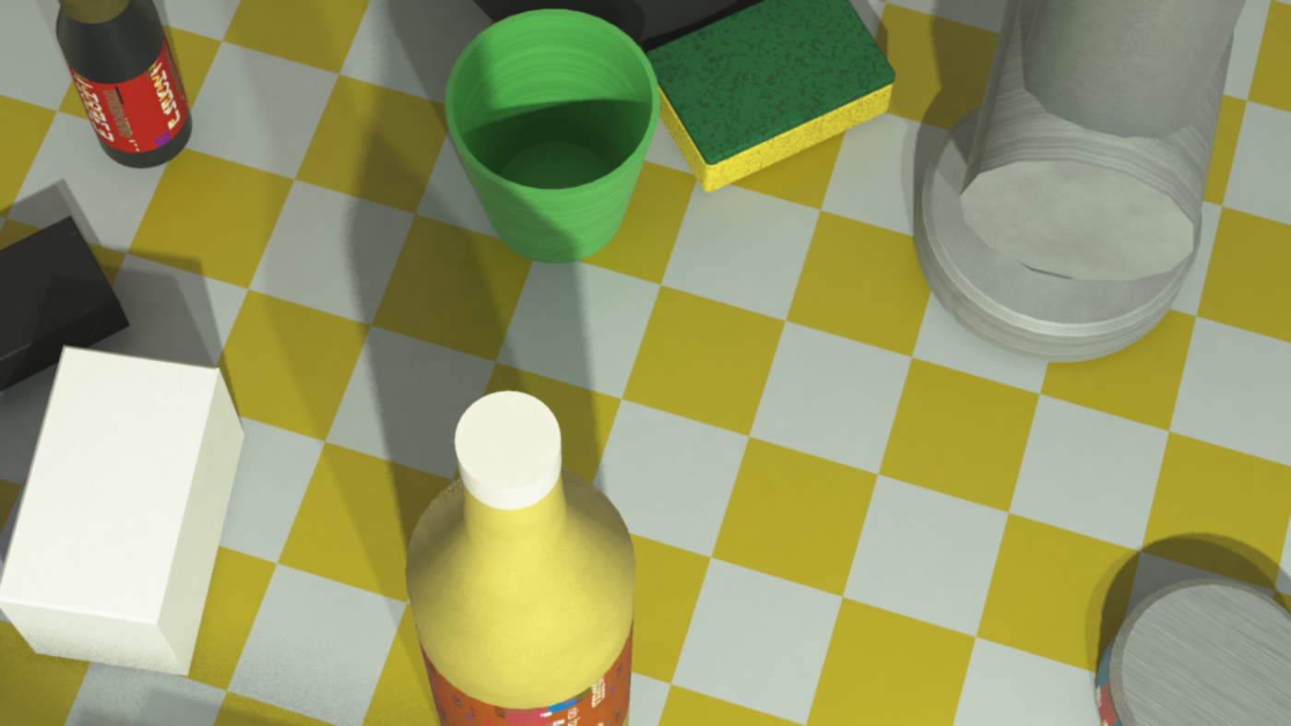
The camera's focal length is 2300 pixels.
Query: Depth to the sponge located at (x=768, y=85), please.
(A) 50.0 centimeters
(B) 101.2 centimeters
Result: (B) 101.2 centimeters
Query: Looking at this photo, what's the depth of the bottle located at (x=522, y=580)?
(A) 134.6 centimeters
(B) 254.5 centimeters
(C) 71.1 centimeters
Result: (C) 71.1 centimeters
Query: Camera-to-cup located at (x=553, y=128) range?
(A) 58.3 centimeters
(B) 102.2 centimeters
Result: (B) 102.2 centimeters
